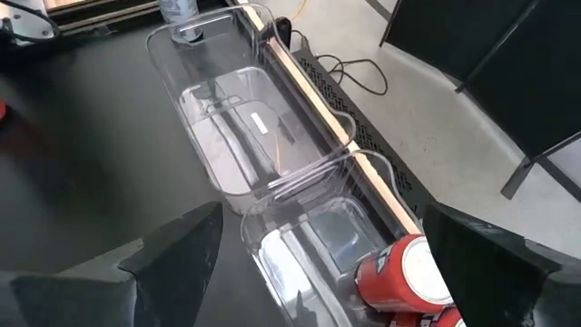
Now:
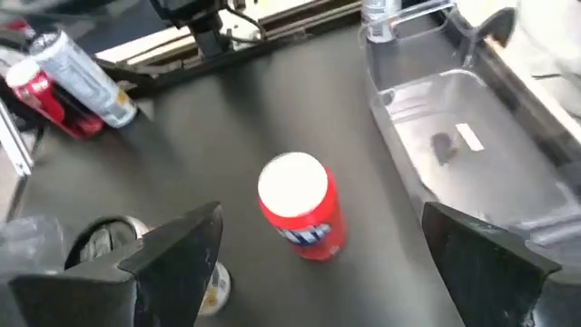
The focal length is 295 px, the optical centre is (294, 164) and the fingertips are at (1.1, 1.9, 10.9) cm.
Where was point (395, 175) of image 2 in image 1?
[201, 166]
